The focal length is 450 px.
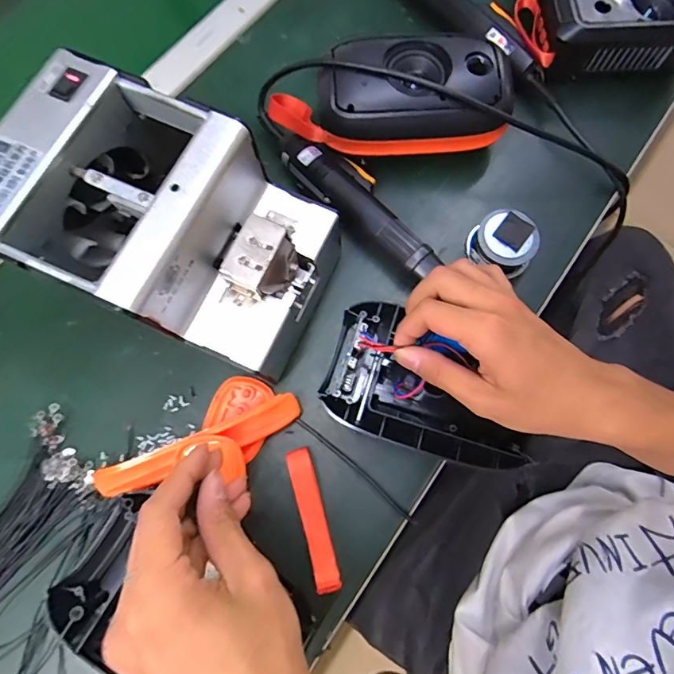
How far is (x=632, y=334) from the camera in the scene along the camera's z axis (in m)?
0.534

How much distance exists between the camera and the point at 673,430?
0.264 metres

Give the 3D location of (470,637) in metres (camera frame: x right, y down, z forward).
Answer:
(0.126, 0.276, 0.429)

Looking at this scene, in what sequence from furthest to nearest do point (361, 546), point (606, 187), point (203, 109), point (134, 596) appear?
point (606, 187), point (361, 546), point (203, 109), point (134, 596)

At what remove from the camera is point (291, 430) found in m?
0.357

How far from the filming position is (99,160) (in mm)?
290

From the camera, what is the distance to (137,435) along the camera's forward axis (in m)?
0.363

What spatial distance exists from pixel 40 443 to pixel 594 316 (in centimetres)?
60.8

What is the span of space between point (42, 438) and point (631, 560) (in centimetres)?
46.5

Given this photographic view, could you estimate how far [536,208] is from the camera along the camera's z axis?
1.358 feet

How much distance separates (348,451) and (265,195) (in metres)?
0.201

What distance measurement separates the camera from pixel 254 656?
0.213 metres

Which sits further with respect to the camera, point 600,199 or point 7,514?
point 600,199

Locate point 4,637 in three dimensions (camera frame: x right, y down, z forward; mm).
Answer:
(-225, 203, 345)

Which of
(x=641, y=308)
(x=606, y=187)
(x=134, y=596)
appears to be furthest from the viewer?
(x=641, y=308)

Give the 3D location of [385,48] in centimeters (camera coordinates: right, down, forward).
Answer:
(4.0, -23.5, 34.1)

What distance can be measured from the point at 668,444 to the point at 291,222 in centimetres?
28.1

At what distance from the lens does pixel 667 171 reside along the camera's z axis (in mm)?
1067

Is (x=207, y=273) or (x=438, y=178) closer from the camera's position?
(x=207, y=273)

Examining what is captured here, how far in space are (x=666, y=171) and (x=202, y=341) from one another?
130.3cm

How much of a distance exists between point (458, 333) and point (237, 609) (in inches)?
7.10

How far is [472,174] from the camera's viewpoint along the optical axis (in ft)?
1.296
